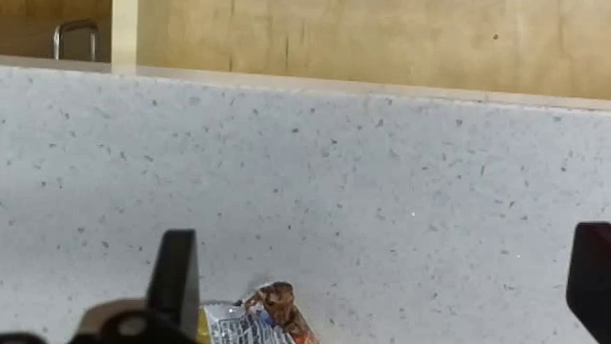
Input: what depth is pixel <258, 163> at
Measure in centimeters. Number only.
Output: 28.8
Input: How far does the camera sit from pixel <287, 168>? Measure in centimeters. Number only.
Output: 28.9
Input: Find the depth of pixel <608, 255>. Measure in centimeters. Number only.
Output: 14.6
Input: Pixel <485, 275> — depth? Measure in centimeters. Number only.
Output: 30.2
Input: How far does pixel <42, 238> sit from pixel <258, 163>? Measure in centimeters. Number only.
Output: 10.1
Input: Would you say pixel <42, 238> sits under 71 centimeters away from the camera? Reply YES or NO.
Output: YES.
